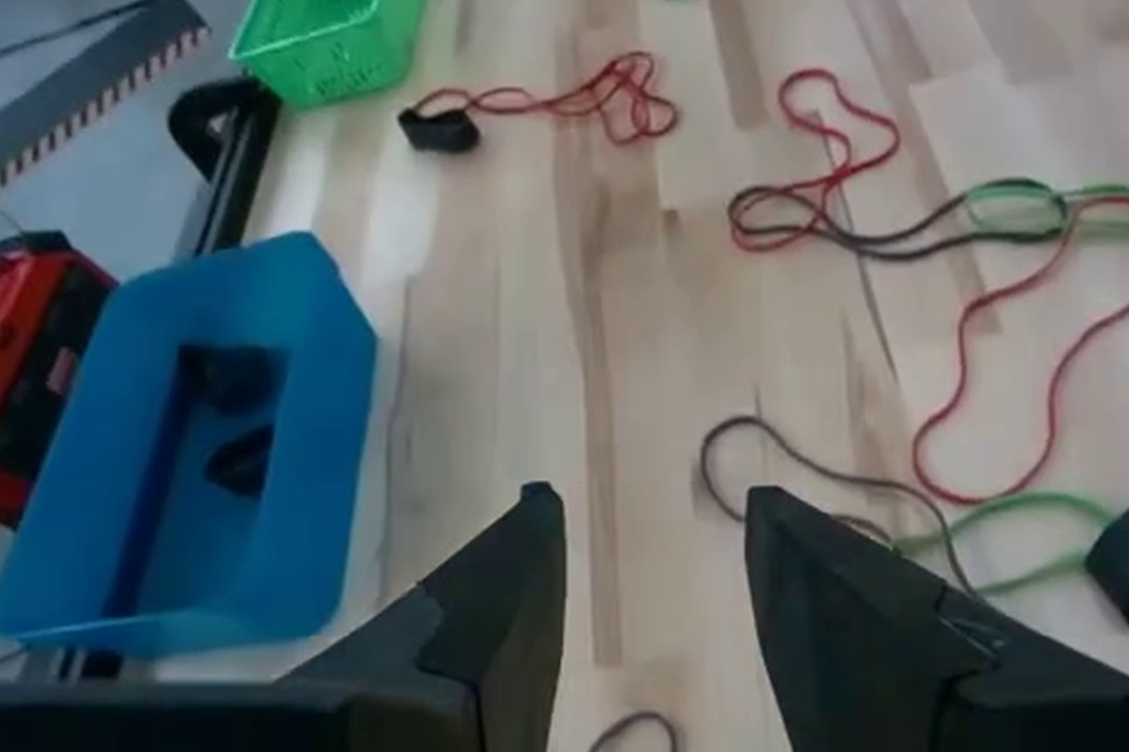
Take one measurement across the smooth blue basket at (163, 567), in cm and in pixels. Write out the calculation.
Actual span ≈ 13.9 cm
Edge pixels: (58, 424), (360, 467)
Span in pixels = √((360 - 58)² + (467 - 424)²) = 305 px
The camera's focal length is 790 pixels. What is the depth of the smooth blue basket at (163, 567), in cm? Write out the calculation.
Depth = focal length × actual span / span in pixels = 790 × 13.9 / 305 = 36.0 cm
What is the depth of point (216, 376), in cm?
42.0
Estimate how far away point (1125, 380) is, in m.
0.284
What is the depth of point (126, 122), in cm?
252.5
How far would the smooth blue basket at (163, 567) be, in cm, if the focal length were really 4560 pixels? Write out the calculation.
Depth = focal length × actual span / span in pixels = 4560 × 13.9 / 305 = 207.8 cm
